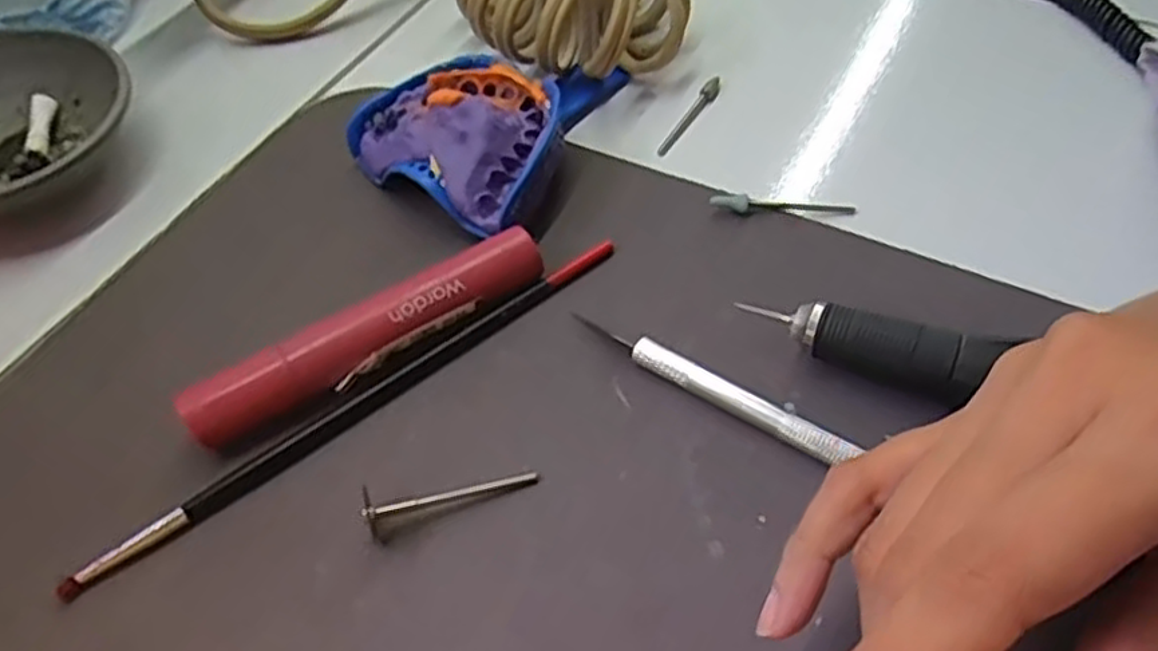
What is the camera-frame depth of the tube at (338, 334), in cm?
24.1
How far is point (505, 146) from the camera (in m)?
0.278
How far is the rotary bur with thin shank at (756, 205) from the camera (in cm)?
28.2
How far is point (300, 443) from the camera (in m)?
0.236
